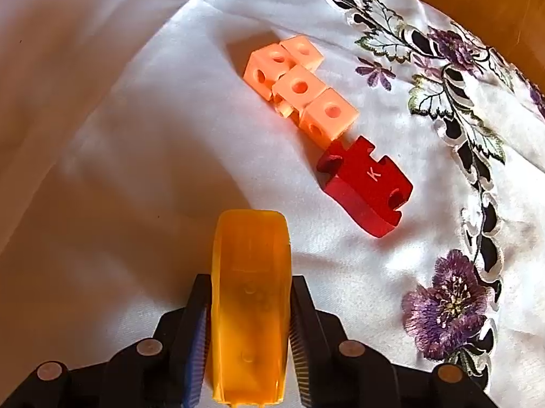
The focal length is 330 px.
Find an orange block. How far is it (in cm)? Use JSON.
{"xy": [330, 116], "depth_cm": 14.9}
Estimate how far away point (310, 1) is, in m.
0.22
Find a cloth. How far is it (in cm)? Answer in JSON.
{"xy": [56, 167], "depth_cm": 12.8}
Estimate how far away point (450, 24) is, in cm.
26.4
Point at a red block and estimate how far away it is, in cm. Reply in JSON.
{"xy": [369, 189], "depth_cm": 14.2}
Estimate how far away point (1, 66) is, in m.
0.14
